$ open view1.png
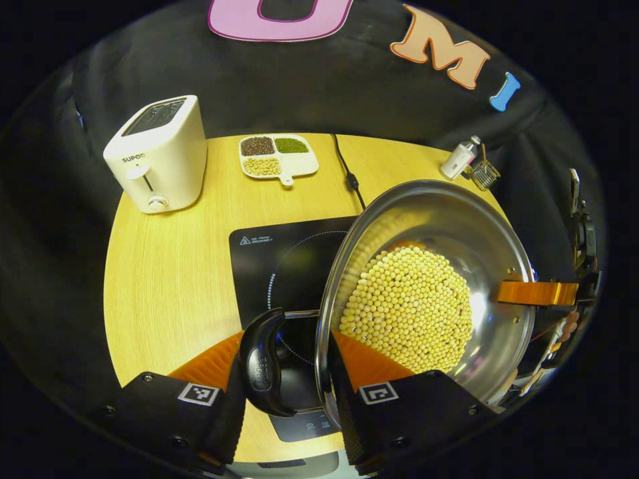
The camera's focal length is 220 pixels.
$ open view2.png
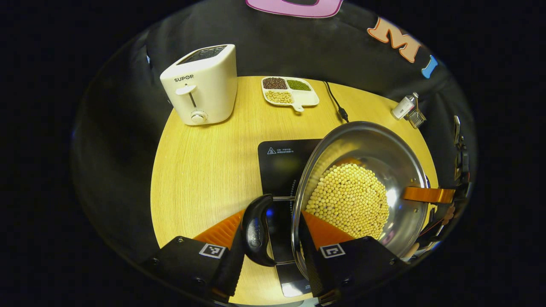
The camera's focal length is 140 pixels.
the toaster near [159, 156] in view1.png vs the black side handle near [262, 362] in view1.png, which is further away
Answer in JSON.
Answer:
{"estimate": "toaster"}
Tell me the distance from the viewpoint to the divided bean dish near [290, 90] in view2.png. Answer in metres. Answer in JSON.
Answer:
{"estimate_m": 0.346}
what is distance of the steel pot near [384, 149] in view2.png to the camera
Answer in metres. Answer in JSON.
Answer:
{"estimate_m": 0.174}
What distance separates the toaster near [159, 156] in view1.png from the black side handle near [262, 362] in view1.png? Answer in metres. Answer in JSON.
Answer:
{"estimate_m": 0.279}
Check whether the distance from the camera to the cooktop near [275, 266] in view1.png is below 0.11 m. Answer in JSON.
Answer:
{"estimate": false}
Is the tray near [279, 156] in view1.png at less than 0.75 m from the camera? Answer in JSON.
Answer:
{"estimate": true}
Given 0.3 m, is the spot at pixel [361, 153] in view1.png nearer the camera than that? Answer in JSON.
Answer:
{"estimate": false}
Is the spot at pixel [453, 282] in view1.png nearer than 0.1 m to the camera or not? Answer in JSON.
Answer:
{"estimate": false}
